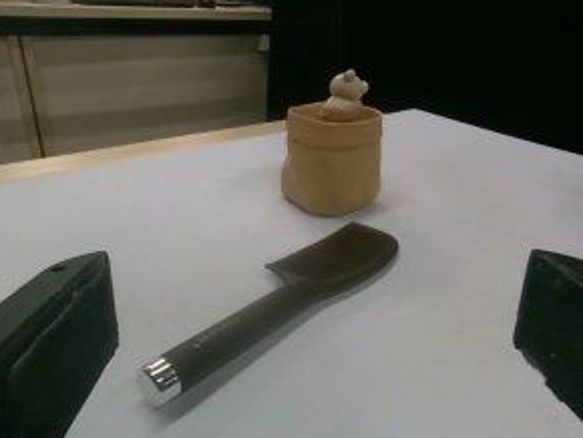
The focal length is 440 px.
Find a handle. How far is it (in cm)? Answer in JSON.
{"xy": [185, 366], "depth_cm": 18.4}
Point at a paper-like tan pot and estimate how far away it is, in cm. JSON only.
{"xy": [332, 163], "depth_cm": 33.0}
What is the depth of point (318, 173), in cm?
33.6
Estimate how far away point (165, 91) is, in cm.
160.5
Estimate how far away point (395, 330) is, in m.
0.244
